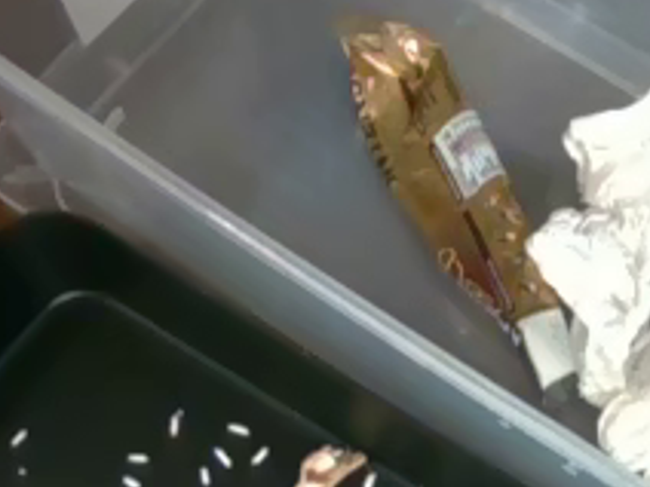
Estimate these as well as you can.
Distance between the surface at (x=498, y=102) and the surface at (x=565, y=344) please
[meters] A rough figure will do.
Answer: 0.12
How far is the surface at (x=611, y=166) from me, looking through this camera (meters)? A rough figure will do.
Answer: 0.34
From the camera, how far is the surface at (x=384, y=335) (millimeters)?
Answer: 255
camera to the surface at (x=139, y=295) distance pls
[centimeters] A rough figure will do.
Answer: 36
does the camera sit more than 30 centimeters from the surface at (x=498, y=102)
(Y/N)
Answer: Y
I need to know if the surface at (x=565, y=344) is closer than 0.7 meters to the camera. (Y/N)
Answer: Y
